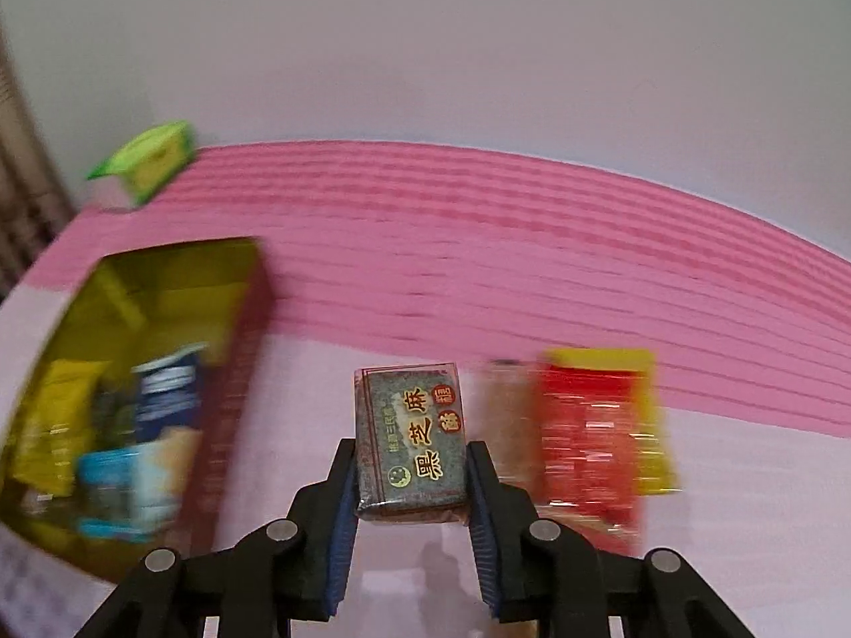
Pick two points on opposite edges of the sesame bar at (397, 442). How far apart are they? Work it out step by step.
Real span: about 2.9 cm
Edge pixels: (360, 444), (465, 441)
Span in pixels = sqrt((465 - 360)^2 + (444 - 441)^2) = 105 px
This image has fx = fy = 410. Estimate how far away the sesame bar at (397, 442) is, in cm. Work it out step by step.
Distance = focal length * real span / span in pixels = 410 * 2.9 / 105 = 11.3 cm
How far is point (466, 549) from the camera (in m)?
0.187
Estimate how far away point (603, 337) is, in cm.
26.1
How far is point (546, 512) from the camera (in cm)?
17.8
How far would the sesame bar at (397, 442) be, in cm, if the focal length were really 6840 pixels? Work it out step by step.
Distance = focal length * real span / span in pixels = 6840 * 2.9 / 105 = 188.9 cm
